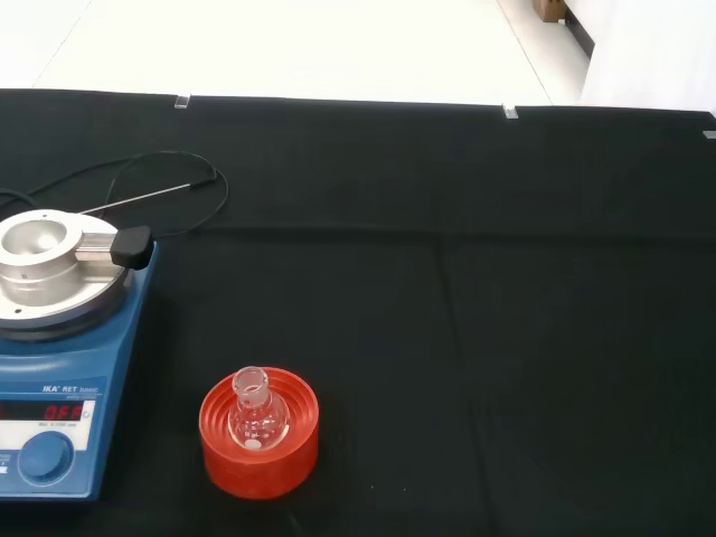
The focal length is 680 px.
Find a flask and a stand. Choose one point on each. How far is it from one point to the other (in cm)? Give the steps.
Flask: pixel (257, 412), depth ≈ 52.9 cm
Stand: pixel (260, 477), depth ≈ 52.2 cm
Offset across the image ≈ 4.8 cm
Depth offset = 52.9 - 52.2 = 0.7 cm
Distance = sqrt(offset across the image^2 + depth offset^2) = sqrt(4.8^2 + 0.7^2) = 4.9 cm
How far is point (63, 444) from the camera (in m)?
0.52
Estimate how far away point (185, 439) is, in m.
0.58
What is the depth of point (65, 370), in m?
0.55
